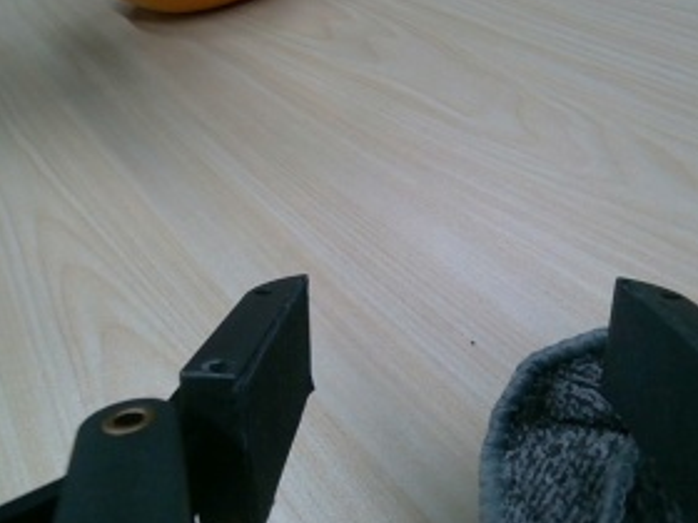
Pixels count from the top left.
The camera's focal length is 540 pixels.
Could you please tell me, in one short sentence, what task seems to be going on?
The gripper seems to be picking up or handling a fabric item on a wooden surface.
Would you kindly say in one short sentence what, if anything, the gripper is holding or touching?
Its right finger appears to be touching a dark grey, fuzzy piece of fabric, but nothing is clearly held between the fingers.
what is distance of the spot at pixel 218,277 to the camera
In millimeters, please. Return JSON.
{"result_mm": 197}
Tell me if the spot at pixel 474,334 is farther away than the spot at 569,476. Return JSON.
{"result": true}
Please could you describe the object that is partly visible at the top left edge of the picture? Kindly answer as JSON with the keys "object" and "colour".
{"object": "unidentified item with a rounded edge, mostly out of view", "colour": "orange"}
